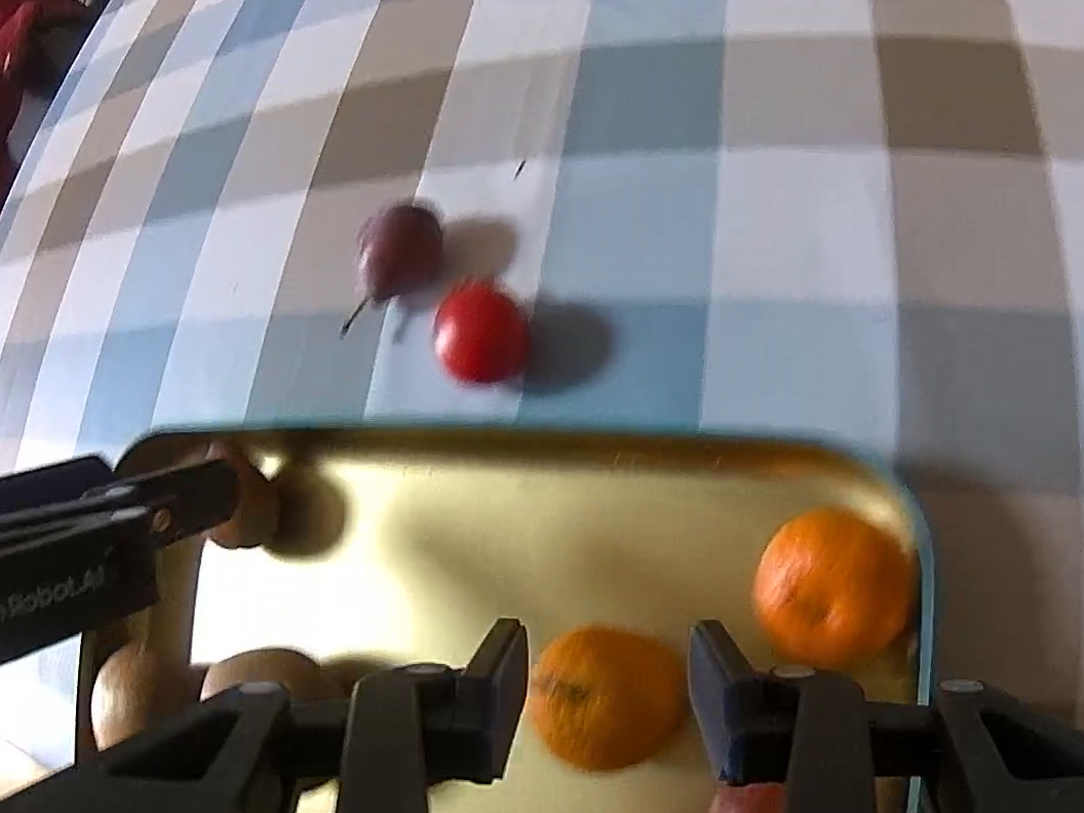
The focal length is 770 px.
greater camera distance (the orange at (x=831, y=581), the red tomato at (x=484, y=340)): The red tomato.
